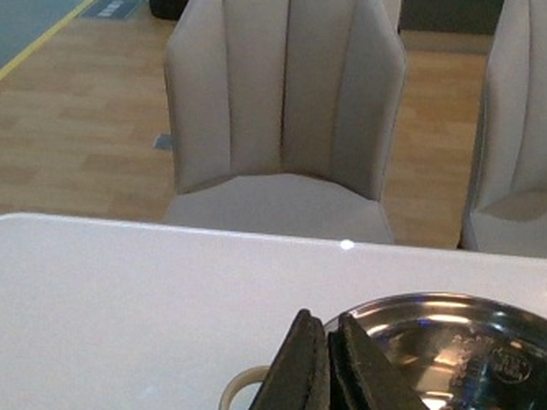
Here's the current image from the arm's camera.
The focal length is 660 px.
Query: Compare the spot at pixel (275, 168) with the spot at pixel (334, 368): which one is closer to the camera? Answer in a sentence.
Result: Comparing the spot at pixel (275, 168) and the spot at pixel (334, 368), the smaller distance from the camera belongs to the spot at pixel (334, 368).
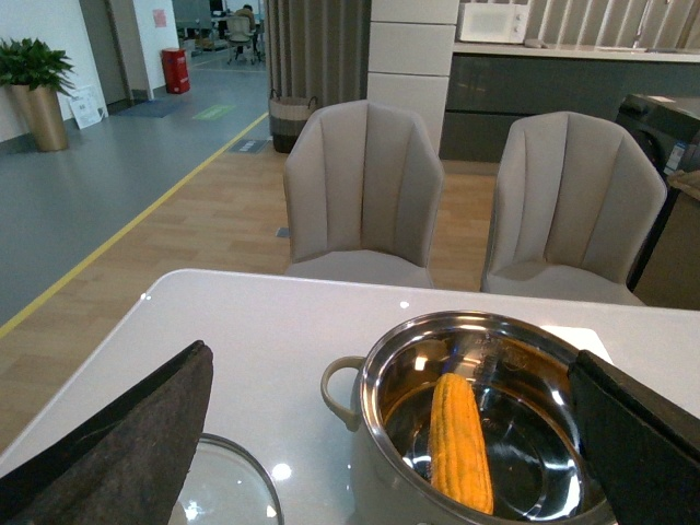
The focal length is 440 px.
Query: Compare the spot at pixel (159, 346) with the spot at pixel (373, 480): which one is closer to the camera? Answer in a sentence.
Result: Comparing the spot at pixel (159, 346) and the spot at pixel (373, 480), the smaller distance from the camera belongs to the spot at pixel (373, 480).
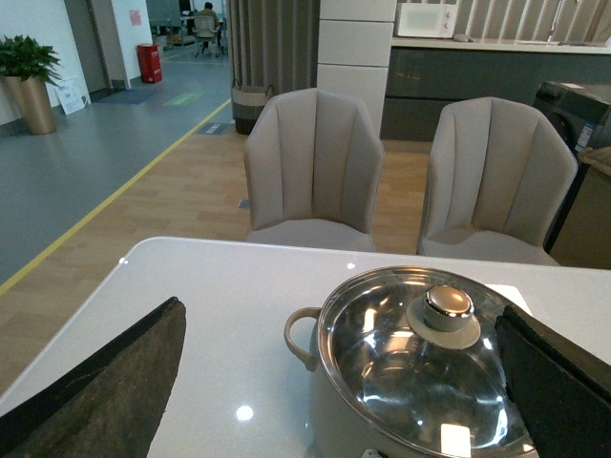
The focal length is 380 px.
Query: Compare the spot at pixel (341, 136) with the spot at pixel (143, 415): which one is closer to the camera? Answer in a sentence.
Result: Comparing the spot at pixel (341, 136) and the spot at pixel (143, 415), the smaller distance from the camera belongs to the spot at pixel (143, 415).
